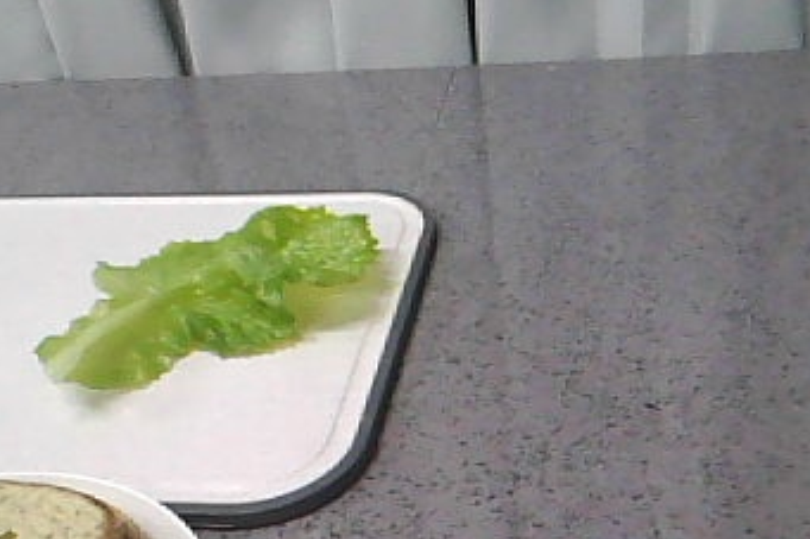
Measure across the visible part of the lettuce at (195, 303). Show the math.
True size ≈ 15.0 cm
Edges: (38, 357), (376, 243)
Apparent size = √((376 − 38)² + (357 − 243)²) = 357 px
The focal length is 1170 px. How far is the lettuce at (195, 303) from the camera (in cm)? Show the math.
Distance from the camera = focal length × true size / apparent size = 1170 × 15.0 / 357 = 49.2 cm
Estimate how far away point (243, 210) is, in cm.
60.5
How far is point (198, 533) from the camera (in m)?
0.416
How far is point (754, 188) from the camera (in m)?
0.581
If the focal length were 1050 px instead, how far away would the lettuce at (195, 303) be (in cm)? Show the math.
Distance from the camera = focal length × true size / apparent size = 1050 × 15.0 / 357 = 44.1 cm
